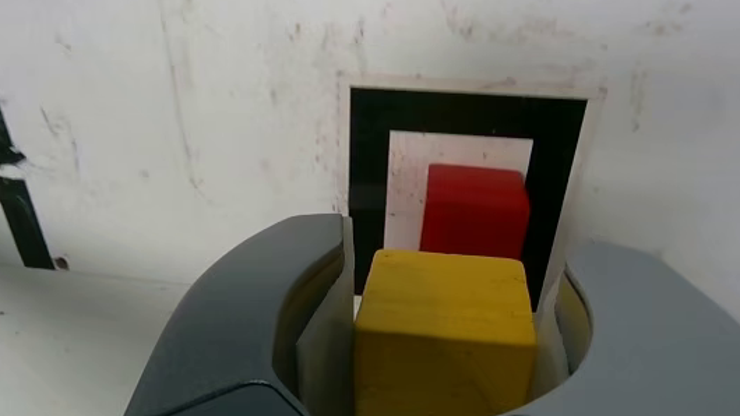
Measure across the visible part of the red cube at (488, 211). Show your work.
Real span ≈ 4.0 cm
Opposite edges: (424, 207), (529, 215)
Span in pixels = √((529 - 424)² + (215 - 207)²) = 105 px
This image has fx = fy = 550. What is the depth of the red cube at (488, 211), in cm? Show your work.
Depth = focal length × real span / span in pixels = 550 × 4.0 / 105 = 21.0 cm
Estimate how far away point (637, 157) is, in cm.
22.6
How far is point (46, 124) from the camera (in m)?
0.260
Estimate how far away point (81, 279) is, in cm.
30.9
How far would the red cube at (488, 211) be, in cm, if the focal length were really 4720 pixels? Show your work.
Depth = focal length × real span / span in pixels = 4720 × 4.0 / 105 = 179.8 cm
